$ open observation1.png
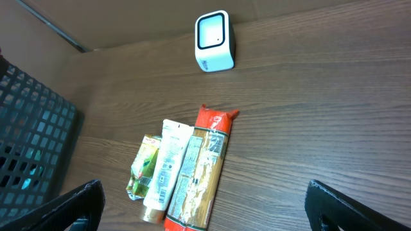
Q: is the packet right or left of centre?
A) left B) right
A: A
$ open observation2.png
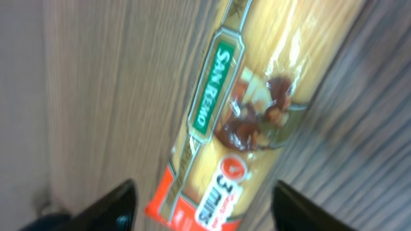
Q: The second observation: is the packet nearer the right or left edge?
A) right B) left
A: A
